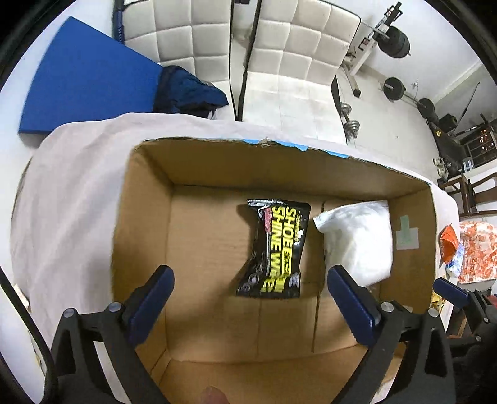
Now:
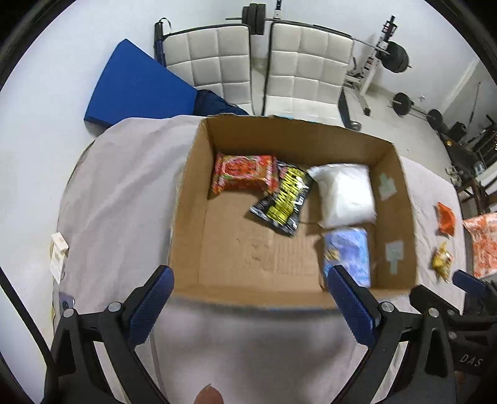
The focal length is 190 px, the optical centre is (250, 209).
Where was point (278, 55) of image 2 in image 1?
[266, 25]
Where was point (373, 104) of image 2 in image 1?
[363, 86]
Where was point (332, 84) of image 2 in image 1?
[327, 64]
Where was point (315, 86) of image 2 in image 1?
[307, 64]
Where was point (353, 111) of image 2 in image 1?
[342, 91]
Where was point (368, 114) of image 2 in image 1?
[358, 96]
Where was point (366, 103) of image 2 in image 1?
[356, 84]
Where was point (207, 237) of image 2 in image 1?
[172, 308]
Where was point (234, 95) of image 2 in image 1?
[209, 71]
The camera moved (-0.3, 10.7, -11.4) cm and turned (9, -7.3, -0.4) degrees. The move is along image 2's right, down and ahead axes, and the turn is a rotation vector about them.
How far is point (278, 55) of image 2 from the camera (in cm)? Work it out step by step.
Same point in image 1: (266, 25)
Lens distortion: too large to triangulate
Estimated depth ≈ 63.6 cm
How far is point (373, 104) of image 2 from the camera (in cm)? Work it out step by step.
Same point in image 1: (363, 86)
Lens distortion: too large to triangulate
Estimated depth ≈ 150.4 cm
